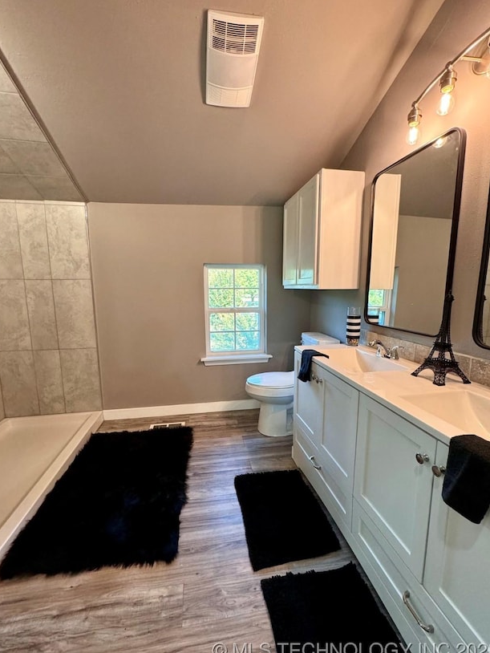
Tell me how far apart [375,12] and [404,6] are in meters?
0.14

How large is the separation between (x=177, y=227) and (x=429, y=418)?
8.22 feet

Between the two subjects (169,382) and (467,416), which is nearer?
(467,416)

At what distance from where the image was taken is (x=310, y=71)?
63.5 inches

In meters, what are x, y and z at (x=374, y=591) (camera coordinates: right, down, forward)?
(0.59, 1.20, 1.22)

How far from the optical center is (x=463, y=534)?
764mm

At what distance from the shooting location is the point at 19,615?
3.76 ft

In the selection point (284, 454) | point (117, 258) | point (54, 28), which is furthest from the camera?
point (117, 258)

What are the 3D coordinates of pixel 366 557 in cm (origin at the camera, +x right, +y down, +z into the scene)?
(55, 104, 122)

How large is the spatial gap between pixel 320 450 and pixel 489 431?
2.72ft

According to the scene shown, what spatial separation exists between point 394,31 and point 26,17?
1849 mm

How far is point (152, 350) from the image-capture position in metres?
2.78

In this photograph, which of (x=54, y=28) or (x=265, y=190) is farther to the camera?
(x=265, y=190)

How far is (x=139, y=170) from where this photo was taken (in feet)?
7.21

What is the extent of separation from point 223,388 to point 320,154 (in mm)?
2336

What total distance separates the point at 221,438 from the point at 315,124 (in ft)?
8.45

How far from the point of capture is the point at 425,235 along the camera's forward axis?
1517mm

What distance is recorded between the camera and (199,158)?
84.2 inches

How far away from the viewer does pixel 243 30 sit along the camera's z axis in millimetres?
1397

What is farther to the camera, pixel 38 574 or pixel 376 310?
pixel 376 310

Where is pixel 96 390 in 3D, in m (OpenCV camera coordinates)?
(-1.48, 0.64, 2.73)

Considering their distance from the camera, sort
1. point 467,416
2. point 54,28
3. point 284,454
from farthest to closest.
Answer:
1. point 284,454
2. point 54,28
3. point 467,416

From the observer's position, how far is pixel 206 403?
9.66 ft
